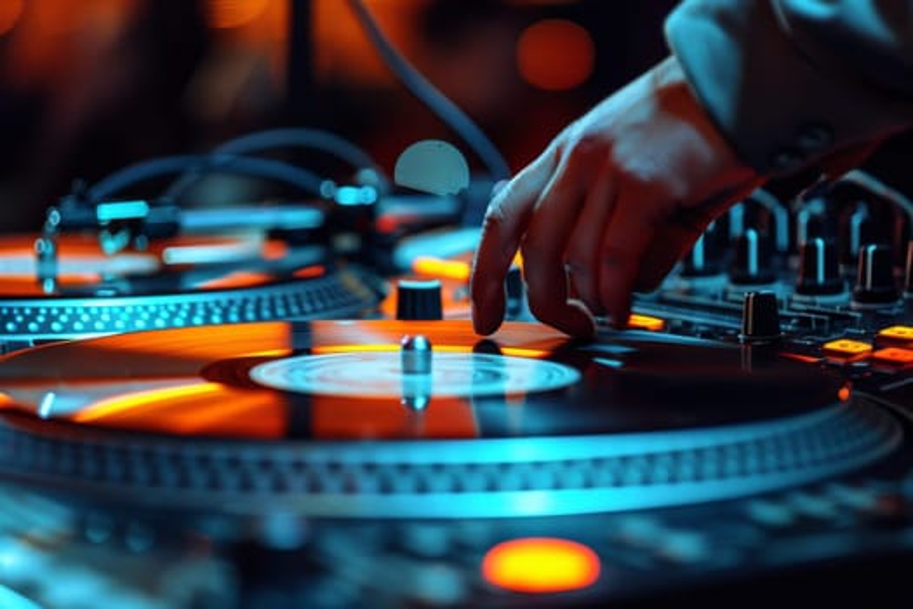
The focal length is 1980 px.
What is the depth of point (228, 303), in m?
0.807
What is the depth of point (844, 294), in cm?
79.0
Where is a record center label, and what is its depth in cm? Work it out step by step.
Location: (400, 383)
Edges: (251, 373), (578, 376)
Size in pixels = sqrt((578 - 251)^2 + (376 - 373)^2) = 327 px
Actual size: about 10.0 cm
Depth = focal length * actual size / size in pixels = 1980 * 10.0 / 327 = 60.6 cm
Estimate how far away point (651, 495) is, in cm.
50.4
